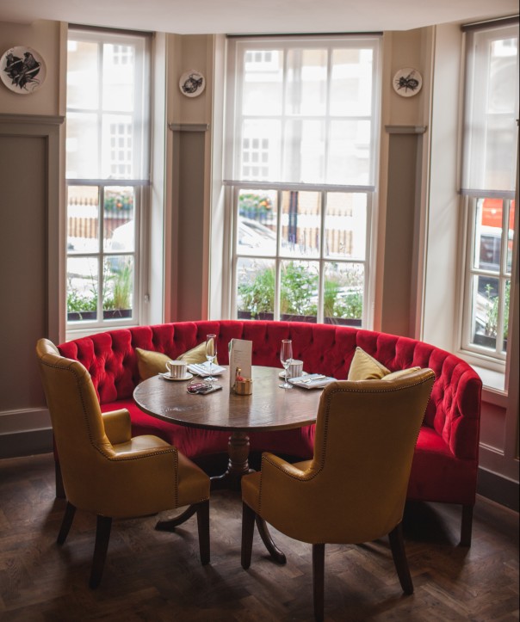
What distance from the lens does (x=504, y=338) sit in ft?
15.3

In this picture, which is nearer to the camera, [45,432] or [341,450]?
[341,450]

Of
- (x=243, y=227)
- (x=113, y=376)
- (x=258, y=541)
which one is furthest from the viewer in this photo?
(x=243, y=227)

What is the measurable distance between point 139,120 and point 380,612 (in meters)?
3.60

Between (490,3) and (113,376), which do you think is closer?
(490,3)

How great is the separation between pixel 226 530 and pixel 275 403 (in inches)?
29.5

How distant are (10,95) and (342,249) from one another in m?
2.38

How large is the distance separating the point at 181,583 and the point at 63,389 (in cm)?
101

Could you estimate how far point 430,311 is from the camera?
4.84 meters

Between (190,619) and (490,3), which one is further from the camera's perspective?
(490,3)

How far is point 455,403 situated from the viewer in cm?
382

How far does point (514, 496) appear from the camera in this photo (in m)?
4.14

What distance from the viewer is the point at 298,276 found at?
523cm

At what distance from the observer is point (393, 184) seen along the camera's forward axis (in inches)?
192

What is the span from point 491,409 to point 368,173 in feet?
5.77

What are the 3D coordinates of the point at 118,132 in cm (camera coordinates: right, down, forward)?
(-99, -125, 512)

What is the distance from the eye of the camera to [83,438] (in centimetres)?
322

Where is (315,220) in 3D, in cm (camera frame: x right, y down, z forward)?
(39, -63, 516)

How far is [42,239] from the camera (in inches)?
187

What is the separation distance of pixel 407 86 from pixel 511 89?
2.16 ft

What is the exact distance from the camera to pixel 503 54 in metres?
4.49

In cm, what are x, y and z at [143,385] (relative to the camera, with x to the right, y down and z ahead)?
(-61, 39, 386)

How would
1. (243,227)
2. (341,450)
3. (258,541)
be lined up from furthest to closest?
(243,227) > (258,541) > (341,450)
